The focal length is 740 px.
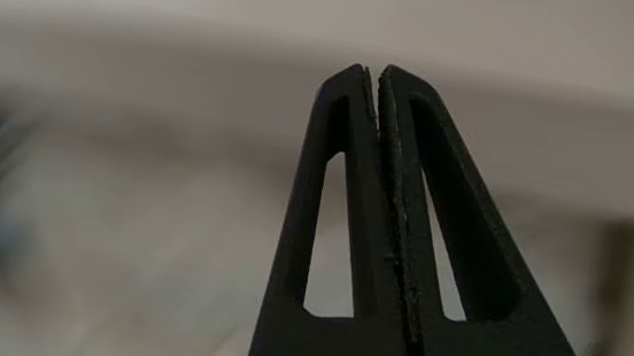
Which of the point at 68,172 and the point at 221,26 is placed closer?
the point at 221,26

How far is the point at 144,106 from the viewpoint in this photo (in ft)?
1.900

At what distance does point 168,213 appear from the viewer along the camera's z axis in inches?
33.57

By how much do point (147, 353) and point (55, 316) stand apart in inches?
5.29

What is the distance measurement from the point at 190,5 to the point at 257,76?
2.89 inches

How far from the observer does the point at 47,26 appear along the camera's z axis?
1.797ft

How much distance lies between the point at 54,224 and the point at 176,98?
41.6 centimetres

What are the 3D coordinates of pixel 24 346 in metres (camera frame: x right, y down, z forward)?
(-0.371, 0.212, 0.966)

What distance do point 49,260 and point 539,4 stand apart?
0.650m

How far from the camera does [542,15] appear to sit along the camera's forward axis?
505 mm

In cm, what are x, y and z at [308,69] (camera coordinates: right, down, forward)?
(-0.6, -7.3, 49.8)

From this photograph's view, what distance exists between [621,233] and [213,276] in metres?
0.439

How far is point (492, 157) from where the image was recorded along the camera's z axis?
505mm

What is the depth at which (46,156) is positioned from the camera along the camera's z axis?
904 mm

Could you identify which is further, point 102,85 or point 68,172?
point 68,172

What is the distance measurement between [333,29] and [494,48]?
106 mm

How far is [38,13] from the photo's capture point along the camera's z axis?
0.540 meters

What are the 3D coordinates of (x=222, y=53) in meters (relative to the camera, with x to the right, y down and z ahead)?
(-0.065, -0.086, 0.513)

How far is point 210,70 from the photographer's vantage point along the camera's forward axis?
1.731 ft

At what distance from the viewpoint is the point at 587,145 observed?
1.554ft
